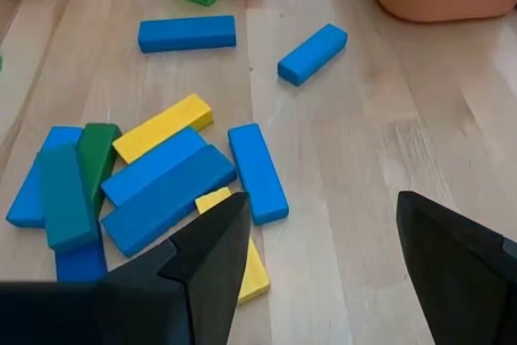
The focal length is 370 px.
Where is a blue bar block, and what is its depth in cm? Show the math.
Location: (311, 56)
Endpoints: (303, 43), (321, 65)
Span in the image = √((321 - 303)² + (65 - 43)²) = 28 px
Actual span ≈ 2.7 cm
Depth = focal length × actual span / span in the image = 370 × 2.7 / 28 = 35.7 cm
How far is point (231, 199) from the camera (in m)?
0.10
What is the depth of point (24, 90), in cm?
31.5
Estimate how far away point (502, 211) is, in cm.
26.2
